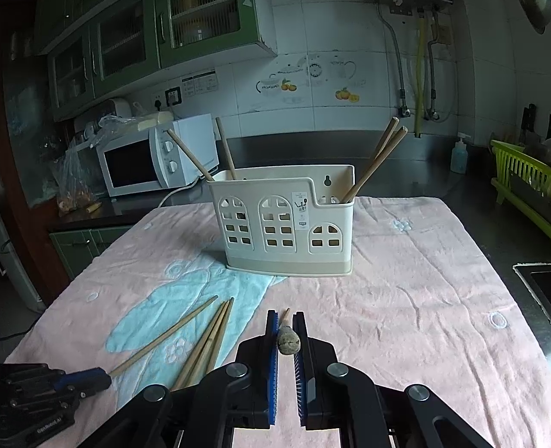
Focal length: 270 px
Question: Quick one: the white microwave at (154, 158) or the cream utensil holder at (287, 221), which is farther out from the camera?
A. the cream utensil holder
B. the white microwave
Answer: B.

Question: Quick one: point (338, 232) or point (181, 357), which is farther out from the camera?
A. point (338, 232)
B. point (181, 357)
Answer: A.

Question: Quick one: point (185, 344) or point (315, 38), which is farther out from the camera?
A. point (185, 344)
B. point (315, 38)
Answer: B.

